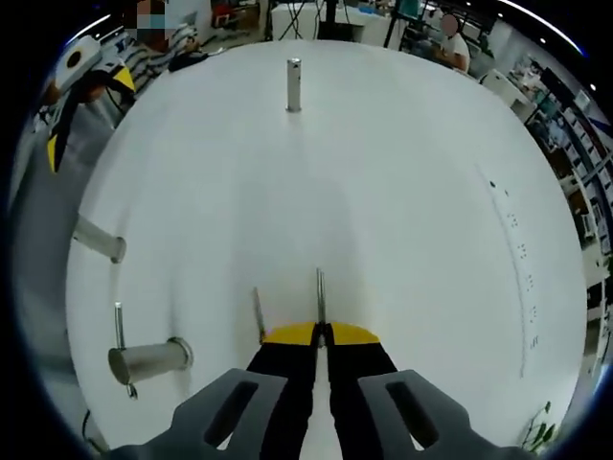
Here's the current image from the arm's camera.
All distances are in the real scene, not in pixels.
How far is the spot at pixel 368,287 from the spot at pixel 476,153? Answer: 10.0 inches
How far is the spot at pixel 236,259 from the spot at pixel 408,129? Answer: 8.9 inches
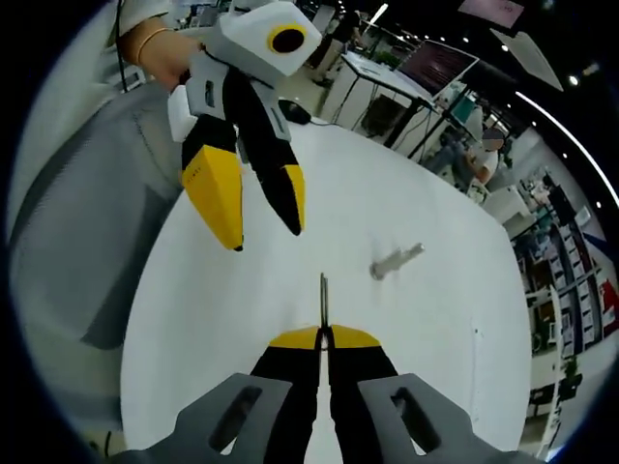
How far is the spot at pixel 374,227 from the spot at pixel 453,372? Answer: 12.1 inches
How far is the spot at pixel 481,210 from the spot at pixel 357,198? Answer: 25.3 inches
